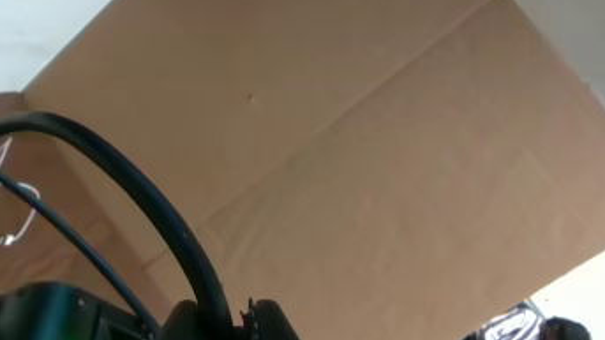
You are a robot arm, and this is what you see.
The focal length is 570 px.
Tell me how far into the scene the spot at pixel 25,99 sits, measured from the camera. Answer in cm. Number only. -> 104.5
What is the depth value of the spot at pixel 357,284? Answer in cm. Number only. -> 98.5
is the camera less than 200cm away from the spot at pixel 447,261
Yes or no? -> yes
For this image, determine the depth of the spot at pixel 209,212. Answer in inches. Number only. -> 39.9
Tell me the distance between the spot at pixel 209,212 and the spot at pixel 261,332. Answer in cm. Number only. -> 94.9
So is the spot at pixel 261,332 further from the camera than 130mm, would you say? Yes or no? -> no
